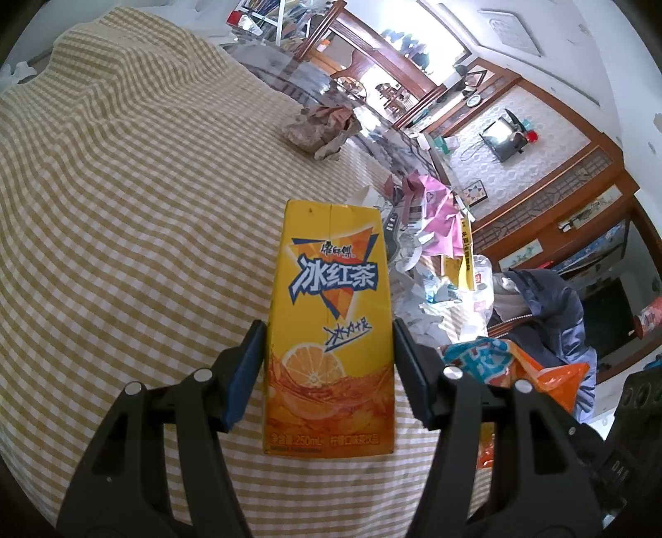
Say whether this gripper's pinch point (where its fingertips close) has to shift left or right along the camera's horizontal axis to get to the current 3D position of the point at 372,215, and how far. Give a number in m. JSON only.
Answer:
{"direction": "right", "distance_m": 0.025}

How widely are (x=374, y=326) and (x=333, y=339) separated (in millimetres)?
20

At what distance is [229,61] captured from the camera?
26.3 centimetres

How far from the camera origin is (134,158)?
0.465 feet

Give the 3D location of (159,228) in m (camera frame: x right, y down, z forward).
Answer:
(-0.111, -0.020, 0.138)

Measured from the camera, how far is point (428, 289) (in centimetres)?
25.6

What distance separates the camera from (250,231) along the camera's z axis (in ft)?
0.607

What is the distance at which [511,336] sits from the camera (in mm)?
646

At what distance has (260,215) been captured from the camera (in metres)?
0.199

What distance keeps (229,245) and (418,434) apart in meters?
0.235

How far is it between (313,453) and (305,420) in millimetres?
15

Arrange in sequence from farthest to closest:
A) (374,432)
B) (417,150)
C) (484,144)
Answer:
(484,144)
(417,150)
(374,432)

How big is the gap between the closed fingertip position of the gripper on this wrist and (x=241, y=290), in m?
0.066

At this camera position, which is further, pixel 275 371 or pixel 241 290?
pixel 241 290

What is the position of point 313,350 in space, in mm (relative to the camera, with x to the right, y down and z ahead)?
(-7, 39, 104)

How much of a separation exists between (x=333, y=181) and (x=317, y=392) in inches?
9.57

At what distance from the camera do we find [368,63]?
0.568m

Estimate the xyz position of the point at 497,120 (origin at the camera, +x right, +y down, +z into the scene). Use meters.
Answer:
(2.387, -1.974, 2.631)

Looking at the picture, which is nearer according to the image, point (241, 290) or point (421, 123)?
point (241, 290)

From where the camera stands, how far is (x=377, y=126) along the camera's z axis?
1.800ft

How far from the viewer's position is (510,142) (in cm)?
236.2

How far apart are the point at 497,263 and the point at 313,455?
106.23 inches

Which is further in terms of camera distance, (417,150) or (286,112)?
(417,150)

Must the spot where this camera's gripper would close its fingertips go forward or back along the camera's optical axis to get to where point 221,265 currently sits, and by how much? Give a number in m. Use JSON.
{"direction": "forward", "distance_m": 0.027}

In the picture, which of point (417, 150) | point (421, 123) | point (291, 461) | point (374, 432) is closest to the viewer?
point (374, 432)

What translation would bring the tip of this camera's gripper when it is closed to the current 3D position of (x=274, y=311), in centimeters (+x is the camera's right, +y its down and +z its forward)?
(-2.4, -1.2, -2.0)

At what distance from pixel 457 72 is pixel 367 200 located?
5.498 metres
